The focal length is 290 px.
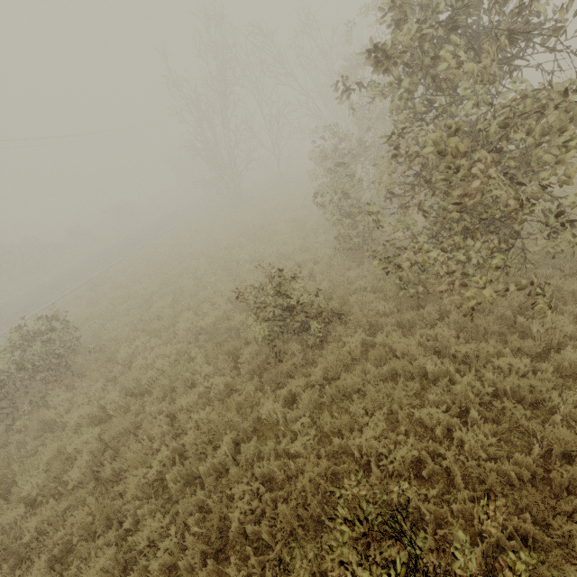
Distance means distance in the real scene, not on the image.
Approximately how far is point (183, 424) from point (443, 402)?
5.22 m

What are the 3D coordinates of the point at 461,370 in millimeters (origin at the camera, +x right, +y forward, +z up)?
(3217, 5375, -1537)

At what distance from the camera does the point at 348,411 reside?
220 inches

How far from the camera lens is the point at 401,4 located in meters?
4.51

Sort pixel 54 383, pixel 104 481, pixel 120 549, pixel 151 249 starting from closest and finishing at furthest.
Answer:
pixel 120 549 → pixel 104 481 → pixel 54 383 → pixel 151 249

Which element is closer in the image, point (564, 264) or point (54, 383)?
point (564, 264)

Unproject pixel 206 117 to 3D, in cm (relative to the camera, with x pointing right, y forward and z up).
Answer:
(-635, 2220, 1315)

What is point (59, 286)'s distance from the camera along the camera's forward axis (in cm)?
1970

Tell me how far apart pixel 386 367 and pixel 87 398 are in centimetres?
781

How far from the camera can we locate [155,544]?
177 inches

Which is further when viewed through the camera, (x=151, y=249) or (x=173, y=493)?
(x=151, y=249)

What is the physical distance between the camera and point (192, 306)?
1098cm

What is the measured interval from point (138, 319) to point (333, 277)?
26.4 feet

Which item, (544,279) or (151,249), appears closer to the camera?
(544,279)

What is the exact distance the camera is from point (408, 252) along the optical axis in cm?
530

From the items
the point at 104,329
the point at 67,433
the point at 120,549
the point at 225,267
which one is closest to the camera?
the point at 120,549

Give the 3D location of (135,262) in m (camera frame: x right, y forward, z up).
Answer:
(-10.04, 18.95, 1.69)

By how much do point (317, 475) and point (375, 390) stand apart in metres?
1.86

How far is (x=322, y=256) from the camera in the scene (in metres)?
11.2

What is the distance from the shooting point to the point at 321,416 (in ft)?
18.4

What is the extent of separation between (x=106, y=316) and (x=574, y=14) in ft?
47.7
